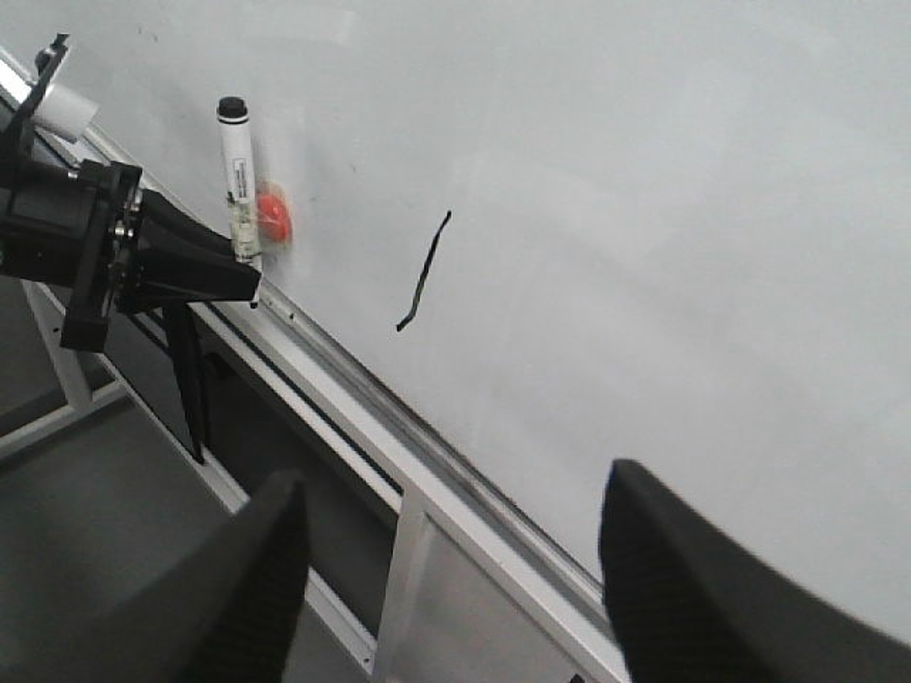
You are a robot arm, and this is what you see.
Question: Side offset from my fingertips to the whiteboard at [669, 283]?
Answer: 7.0 cm right

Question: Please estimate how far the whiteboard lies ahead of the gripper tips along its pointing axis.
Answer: 12.2 cm

